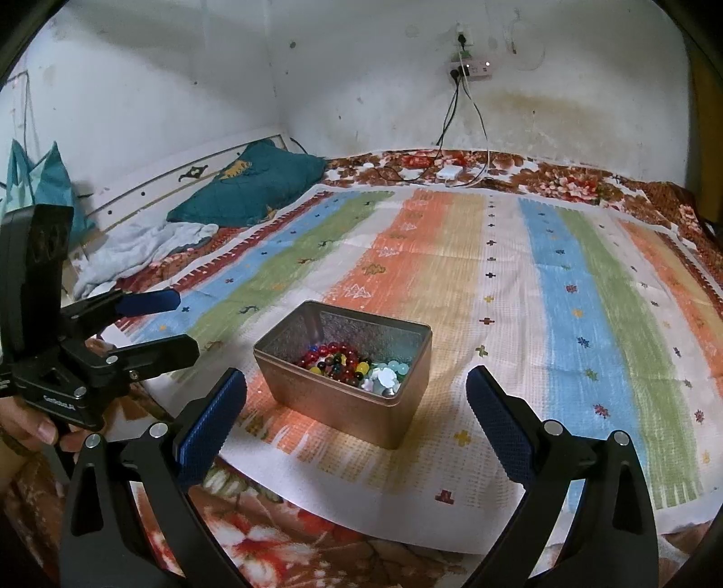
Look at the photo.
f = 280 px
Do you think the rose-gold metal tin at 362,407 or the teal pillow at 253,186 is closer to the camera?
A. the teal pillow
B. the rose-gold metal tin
B
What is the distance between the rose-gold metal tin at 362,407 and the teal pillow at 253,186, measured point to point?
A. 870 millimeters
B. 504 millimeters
A
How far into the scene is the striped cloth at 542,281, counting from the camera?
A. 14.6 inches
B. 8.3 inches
A
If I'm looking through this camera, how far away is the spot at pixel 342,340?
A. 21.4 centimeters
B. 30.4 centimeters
B
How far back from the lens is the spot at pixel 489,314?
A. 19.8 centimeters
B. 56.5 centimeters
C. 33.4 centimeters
C
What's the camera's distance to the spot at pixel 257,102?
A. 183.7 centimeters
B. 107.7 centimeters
B
